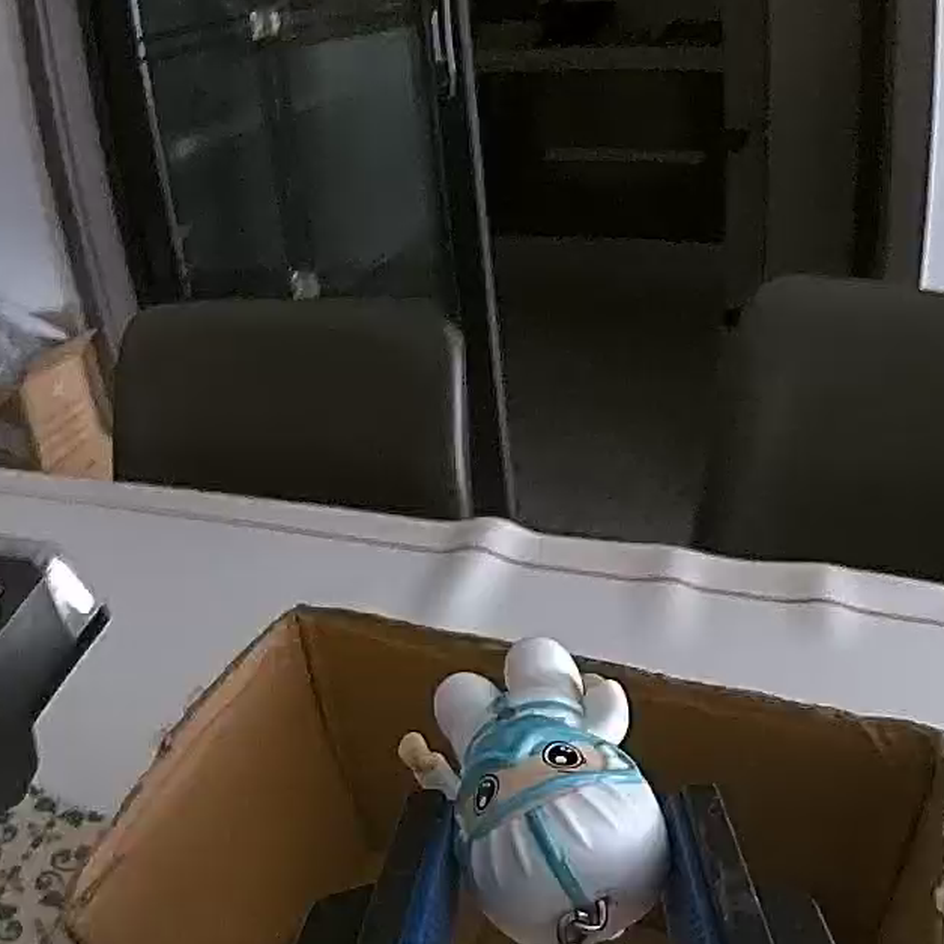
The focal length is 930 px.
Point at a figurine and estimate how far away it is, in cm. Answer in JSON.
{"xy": [558, 821], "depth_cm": 10.3}
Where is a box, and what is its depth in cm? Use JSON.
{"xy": [274, 794], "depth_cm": 33.4}
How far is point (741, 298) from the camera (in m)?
1.606
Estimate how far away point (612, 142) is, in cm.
303.5
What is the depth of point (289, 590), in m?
0.601
